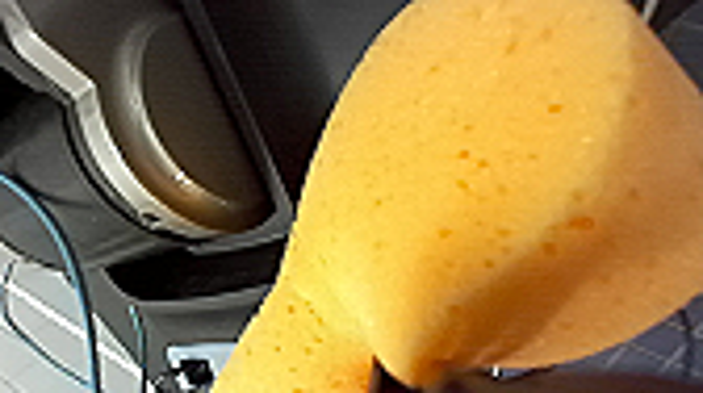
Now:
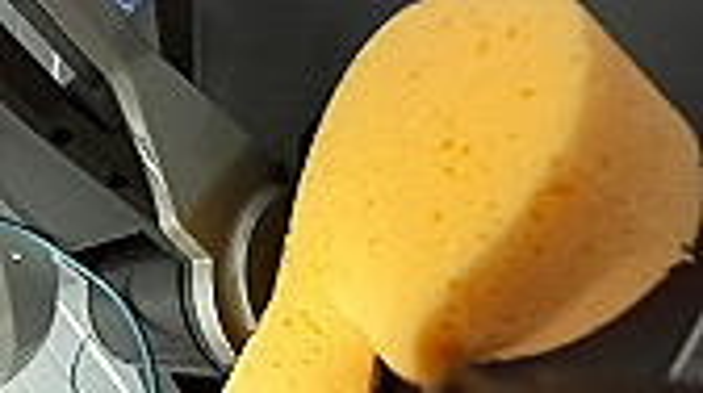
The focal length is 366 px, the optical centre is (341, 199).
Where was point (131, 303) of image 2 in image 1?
[23, 181]
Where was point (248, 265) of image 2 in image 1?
[146, 92]
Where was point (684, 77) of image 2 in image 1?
out of view
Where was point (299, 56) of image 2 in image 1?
out of view
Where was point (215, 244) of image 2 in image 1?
[95, 67]
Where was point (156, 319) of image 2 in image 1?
[55, 188]
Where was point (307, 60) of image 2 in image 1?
out of view
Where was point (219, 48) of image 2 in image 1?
out of view
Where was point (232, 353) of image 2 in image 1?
[149, 195]
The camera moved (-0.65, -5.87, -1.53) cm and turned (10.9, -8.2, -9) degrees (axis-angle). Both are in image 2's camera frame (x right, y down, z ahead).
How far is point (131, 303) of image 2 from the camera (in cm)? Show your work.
Match in image 1: (23, 181)
Lens distortion: small
Without the rotation = (23, 181) rotated by (-10.9, 8.2, 9) degrees = (107, 208)
Parallax in y = 208 - 303 = -95 px
Pixels from centre = 208 - 199 = 9 px
Depth = (focal length × move down - pixels from centre × move ahead) / parallax = (366 × (-5.87) - 9 × (-1.53)) / (-95) = (-2148.42 - (-13.77)) / (-95) = -2134.65 / (-95) = 22.5 cm
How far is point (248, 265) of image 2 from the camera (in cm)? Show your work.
Match in image 1: (146, 92)
Lens distortion: small
Without the rotation = (146, 92) rotated by (-10.9, 8.2, 9) degrees = (227, 146)
Parallax in y = 146 - 265 = -119 px
Pixels from centre = 146 - 199 = -53 px
Depth = (focal length × move down - pixels from centre × move ahead) / parallax = (366 × (-5.87) - (-53) × (-1.53)) / (-119) = (-2148.42 - 81.09) / (-119) = -2229.51 / (-119) = 18.7 cm
